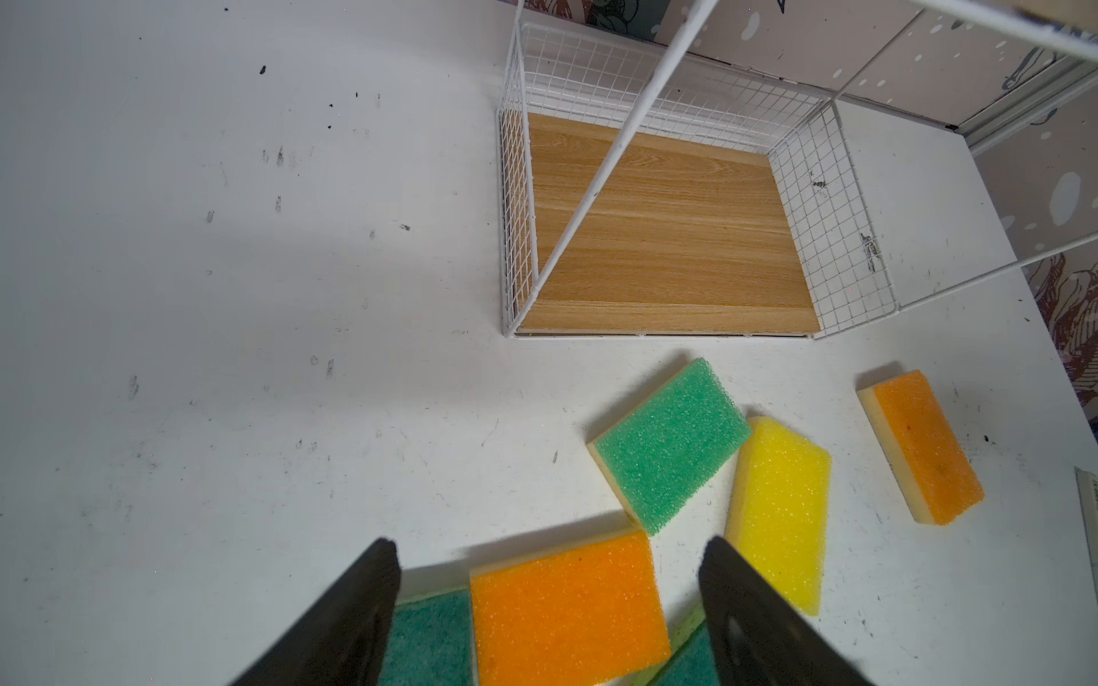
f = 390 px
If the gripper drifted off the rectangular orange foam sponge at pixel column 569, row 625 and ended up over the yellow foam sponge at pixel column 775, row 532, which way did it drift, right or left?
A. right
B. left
A. right

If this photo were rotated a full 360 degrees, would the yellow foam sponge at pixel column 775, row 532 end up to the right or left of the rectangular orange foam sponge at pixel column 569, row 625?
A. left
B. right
B. right

